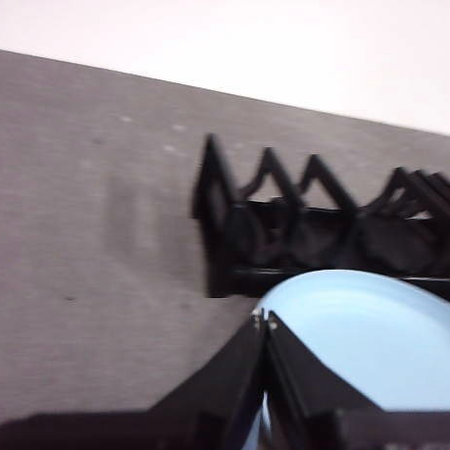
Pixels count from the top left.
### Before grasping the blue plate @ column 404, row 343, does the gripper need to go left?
no

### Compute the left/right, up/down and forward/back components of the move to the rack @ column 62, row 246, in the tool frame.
0.147 m left, 0.049 m down, 0.187 m forward

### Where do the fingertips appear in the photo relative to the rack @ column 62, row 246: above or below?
below

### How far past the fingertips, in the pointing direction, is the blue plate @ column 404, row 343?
0.171 m

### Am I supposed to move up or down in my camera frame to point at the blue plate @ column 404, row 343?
down

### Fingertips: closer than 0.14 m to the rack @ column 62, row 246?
no

